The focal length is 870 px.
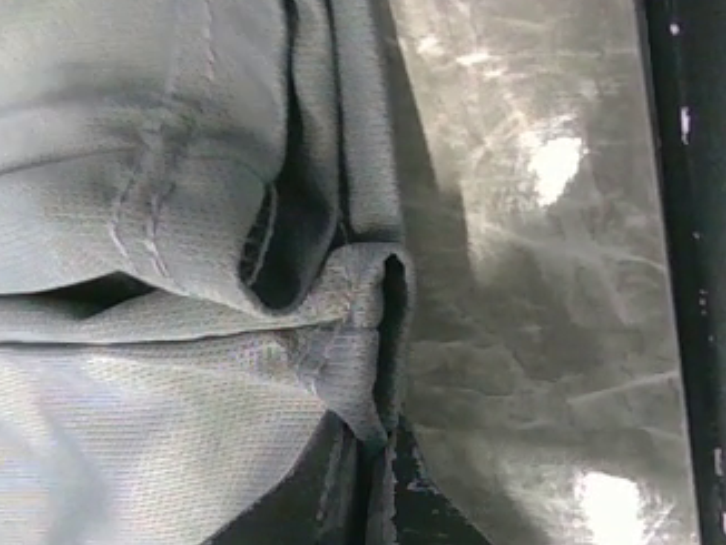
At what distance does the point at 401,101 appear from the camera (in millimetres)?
140

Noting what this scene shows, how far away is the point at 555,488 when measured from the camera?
0.483ft

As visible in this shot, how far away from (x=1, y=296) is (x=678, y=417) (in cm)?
13.0

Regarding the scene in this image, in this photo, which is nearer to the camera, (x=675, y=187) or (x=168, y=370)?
(x=675, y=187)

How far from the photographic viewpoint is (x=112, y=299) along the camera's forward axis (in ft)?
0.550

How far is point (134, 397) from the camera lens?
16.7 centimetres

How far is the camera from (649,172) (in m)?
0.126

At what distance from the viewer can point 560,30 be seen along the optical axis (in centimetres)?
12.6

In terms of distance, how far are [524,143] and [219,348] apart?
0.064 metres

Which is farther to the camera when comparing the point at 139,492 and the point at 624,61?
the point at 139,492

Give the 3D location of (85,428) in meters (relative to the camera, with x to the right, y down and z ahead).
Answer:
(-0.056, 0.031, 0.177)

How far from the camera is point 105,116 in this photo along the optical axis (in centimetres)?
15.4

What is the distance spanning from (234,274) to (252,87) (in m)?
0.031

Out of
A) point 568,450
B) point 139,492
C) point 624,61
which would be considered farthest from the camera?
point 139,492

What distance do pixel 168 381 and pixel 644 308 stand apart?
85 mm

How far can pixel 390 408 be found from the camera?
13.8 centimetres

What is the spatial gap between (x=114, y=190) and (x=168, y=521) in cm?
7.0

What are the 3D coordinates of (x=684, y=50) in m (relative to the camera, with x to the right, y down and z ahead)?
(0.044, -0.031, 0.119)

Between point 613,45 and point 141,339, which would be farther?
point 141,339

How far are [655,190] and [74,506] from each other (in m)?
0.137

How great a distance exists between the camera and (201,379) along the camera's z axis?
15.8 cm

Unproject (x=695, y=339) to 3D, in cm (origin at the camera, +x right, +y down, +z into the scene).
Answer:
(5.1, 1.0, 13.0)

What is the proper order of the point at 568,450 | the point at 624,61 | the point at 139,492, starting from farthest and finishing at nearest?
the point at 139,492 > the point at 568,450 > the point at 624,61
